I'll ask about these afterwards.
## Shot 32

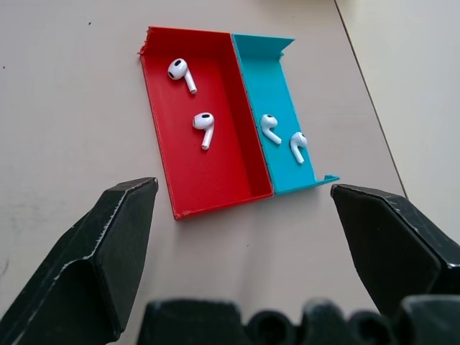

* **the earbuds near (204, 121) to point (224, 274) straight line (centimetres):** 12.3
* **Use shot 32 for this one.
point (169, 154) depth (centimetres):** 22.5
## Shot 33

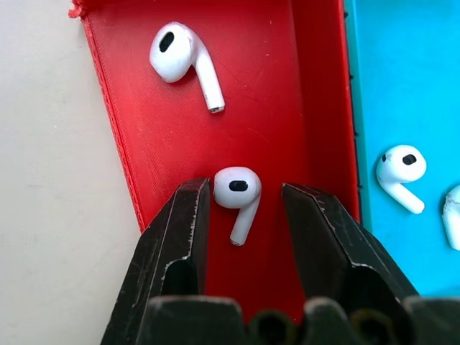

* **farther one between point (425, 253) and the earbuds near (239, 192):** point (425, 253)
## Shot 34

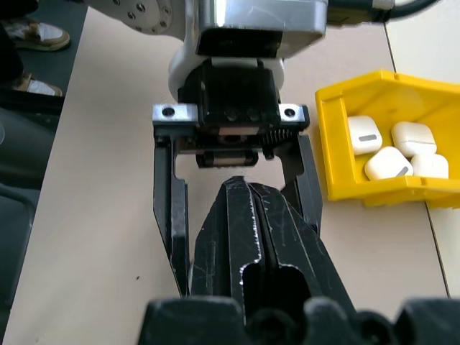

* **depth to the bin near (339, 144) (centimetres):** 26.3
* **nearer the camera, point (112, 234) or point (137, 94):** point (112, 234)
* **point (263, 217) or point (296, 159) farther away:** point (296, 159)
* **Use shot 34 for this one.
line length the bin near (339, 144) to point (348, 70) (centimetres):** 14.1
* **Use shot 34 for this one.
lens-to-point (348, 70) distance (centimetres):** 35.0
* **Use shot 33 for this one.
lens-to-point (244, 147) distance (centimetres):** 10.7
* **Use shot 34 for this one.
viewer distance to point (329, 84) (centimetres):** 33.3
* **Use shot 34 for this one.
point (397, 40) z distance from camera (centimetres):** 40.1
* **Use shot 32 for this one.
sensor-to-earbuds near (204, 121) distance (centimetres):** 23.3
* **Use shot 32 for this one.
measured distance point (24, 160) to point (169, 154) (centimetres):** 9.8
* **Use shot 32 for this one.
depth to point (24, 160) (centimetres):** 18.3
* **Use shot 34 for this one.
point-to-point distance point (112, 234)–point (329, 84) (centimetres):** 28.3
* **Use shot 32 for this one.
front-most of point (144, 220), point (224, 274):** point (144, 220)
